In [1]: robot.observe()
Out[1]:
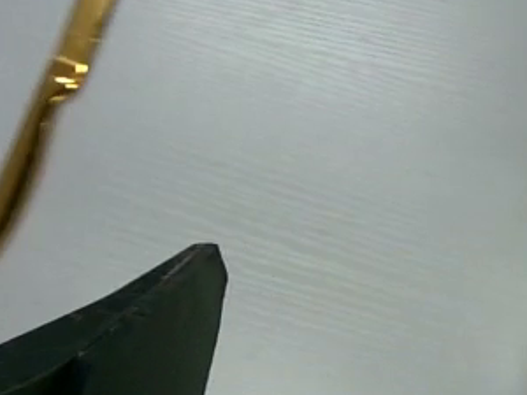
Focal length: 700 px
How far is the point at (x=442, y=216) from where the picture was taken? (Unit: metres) ~0.315 meters
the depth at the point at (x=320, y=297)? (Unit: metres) ~0.330 meters
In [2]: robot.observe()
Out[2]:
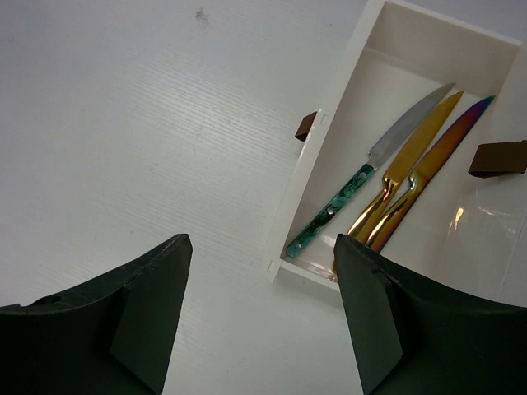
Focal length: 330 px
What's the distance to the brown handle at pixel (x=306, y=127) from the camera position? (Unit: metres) ~0.286 meters
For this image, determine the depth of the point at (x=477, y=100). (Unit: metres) ~0.323 meters
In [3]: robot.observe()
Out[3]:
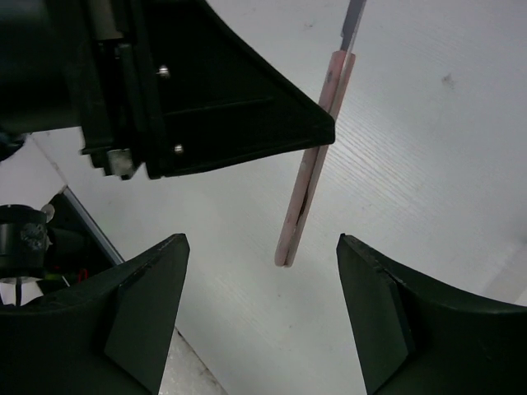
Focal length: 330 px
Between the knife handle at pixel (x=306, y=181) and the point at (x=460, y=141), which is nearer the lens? the knife handle at pixel (x=306, y=181)
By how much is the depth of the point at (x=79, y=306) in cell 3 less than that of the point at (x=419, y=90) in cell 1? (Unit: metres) 0.251 meters
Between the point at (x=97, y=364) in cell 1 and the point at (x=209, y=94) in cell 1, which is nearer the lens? the point at (x=97, y=364) in cell 1
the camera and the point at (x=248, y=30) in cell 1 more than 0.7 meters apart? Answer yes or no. no
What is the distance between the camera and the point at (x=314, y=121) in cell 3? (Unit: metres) ~0.147 meters
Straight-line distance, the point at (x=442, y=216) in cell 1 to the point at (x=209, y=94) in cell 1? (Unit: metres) ~0.128 meters
